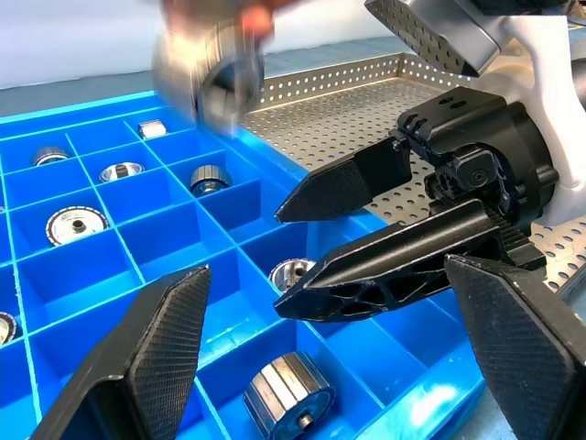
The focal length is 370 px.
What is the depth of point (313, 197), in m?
0.190
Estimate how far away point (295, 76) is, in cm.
52.7
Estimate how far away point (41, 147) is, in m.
0.291
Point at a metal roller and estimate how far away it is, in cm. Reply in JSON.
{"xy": [287, 398], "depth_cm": 13.7}
